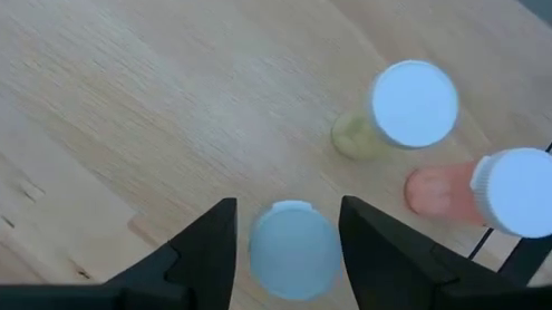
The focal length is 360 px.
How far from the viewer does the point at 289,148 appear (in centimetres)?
16.6

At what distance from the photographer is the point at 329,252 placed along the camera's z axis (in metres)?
0.100

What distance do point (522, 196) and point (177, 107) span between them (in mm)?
134

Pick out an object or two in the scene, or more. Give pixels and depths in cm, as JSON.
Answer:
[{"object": "pale-blue-capped bottle", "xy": [292, 249], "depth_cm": 10.0}, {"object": "yellowish bottle", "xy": [402, 110], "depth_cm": 10.7}, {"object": "reddish bottle", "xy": [502, 191], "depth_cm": 10.9}]

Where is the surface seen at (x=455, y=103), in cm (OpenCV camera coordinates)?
(5.3, -1.5, 10.9)

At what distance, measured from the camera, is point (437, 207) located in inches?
5.93

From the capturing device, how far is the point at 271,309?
159 mm

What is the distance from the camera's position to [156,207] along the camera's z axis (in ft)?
0.524

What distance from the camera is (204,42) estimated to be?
0.551 ft

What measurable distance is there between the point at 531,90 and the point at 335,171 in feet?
0.339

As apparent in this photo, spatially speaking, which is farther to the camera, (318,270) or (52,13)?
(52,13)

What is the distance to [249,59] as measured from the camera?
6.64 inches

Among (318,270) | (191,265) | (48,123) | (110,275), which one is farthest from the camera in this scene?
(110,275)

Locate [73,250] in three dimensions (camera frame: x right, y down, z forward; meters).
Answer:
(-0.170, 0.080, 0.291)

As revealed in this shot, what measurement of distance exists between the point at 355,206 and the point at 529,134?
12.8 cm

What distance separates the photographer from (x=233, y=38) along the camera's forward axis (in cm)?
16.9

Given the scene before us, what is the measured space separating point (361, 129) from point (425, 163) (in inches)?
1.49

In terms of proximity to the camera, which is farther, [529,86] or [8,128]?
[8,128]
